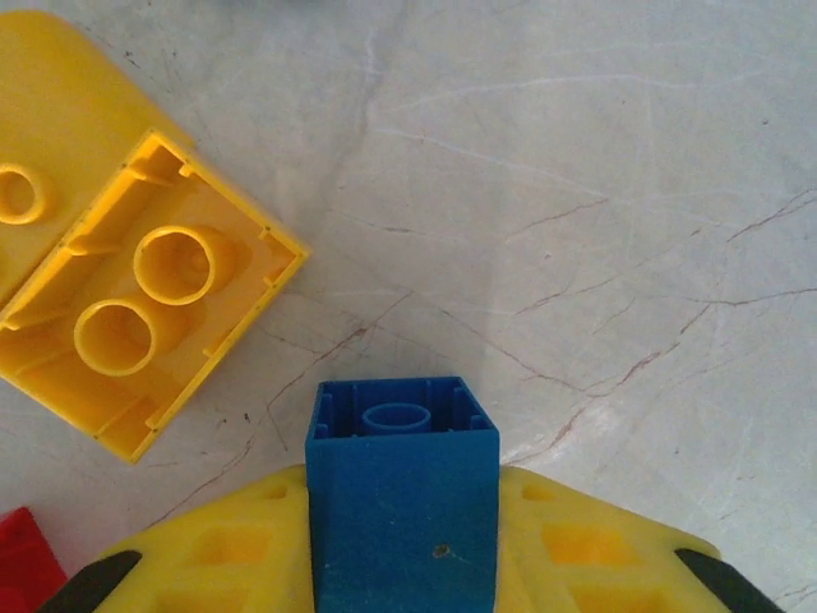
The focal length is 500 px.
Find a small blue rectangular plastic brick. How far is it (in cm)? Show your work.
Position in the image: (401, 450)
Endpoints: (310, 494), (498, 494)
Apparent size = 498 - 310 = 188 px
True size ≈ 2.9 cm
Distance from the camera = focal length * true size / apparent size = 500 * 2.9 / 188 = 7.7 cm
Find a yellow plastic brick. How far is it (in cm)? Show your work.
Position in the image: (162, 273)
Endpoints: (51, 409), (232, 189)
Apparent size = sqrt((232 - 51)^2 + (409 - 189)^2) = 285 px
True size ≈ 4.8 cm
Distance from the camera = focal length * true size / apparent size = 500 * 4.8 / 285 = 8.4 cm
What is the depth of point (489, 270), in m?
0.11
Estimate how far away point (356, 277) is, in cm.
10.8
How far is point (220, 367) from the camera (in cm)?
10.8
